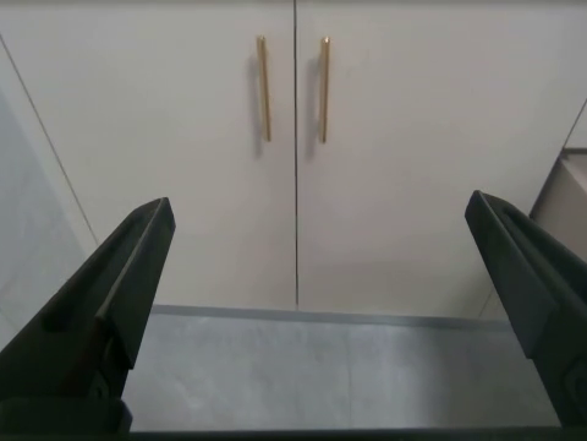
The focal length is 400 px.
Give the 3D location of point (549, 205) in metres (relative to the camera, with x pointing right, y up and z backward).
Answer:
(0.416, 0.024, -0.637)

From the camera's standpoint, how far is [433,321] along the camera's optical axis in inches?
38.32

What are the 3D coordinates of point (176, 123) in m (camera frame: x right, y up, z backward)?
(-0.176, 0.146, -0.599)

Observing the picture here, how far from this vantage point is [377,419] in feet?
2.69

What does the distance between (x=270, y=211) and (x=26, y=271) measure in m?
0.42

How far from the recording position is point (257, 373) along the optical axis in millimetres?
903

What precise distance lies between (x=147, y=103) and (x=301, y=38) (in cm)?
24.3

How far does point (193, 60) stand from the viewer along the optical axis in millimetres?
534

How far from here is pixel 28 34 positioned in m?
0.53

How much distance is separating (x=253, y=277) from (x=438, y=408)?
48.4 centimetres

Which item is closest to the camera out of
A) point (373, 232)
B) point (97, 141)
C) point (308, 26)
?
point (308, 26)

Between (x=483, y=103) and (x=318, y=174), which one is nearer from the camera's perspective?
(x=483, y=103)

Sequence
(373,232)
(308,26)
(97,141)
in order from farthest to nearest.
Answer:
1. (373,232)
2. (97,141)
3. (308,26)

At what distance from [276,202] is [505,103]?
0.38 metres

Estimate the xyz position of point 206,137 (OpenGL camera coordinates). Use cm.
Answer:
(-13.5, 12.6, -61.2)

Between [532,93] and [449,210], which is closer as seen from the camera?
[532,93]

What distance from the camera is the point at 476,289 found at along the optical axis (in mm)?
808

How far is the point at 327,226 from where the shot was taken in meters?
0.72

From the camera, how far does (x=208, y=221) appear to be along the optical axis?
730 mm

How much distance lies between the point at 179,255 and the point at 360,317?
1.536ft

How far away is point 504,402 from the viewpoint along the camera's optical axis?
841mm

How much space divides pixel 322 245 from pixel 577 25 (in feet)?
1.62
